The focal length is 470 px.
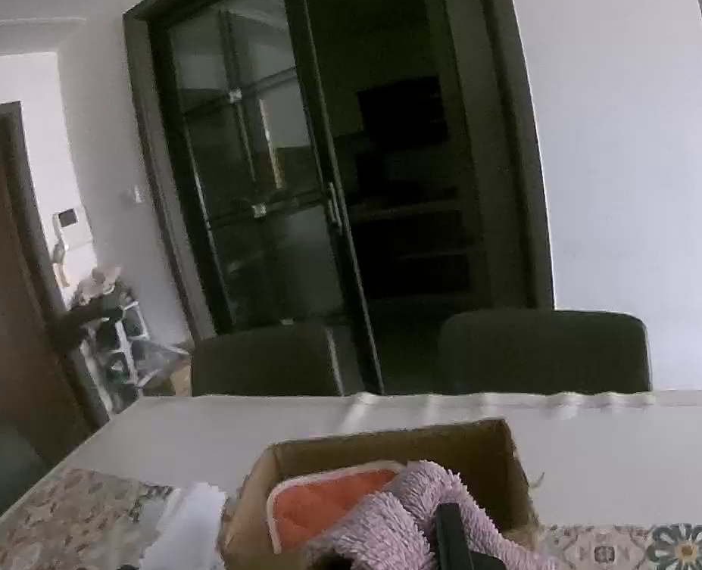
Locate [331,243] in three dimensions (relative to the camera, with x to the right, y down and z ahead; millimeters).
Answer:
(-78, -165, 1837)

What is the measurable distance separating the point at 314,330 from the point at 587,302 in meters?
0.97

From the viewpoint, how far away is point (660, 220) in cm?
122.7

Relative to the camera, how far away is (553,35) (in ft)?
3.95

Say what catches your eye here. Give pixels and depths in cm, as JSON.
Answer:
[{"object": "shaggy purple towel", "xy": [397, 542], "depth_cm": 8.8}]

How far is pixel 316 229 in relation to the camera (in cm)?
185.4

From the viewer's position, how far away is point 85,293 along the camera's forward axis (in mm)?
2089

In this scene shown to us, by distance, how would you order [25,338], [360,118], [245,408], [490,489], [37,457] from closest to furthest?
[490,489] < [245,408] < [37,457] < [360,118] < [25,338]

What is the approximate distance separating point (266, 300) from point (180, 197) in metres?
0.63

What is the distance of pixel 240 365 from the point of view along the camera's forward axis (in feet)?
3.22

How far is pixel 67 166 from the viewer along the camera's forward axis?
2.11 metres

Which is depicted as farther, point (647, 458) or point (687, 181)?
point (687, 181)

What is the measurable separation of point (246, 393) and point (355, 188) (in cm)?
107.8

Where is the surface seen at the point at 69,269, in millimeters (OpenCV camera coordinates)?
(-1449, -166, 2105)

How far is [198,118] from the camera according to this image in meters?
1.92

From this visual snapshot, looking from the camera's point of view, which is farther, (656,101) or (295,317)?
(295,317)

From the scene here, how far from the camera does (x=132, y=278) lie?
2.18 m

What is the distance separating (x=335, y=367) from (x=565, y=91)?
3.531 feet
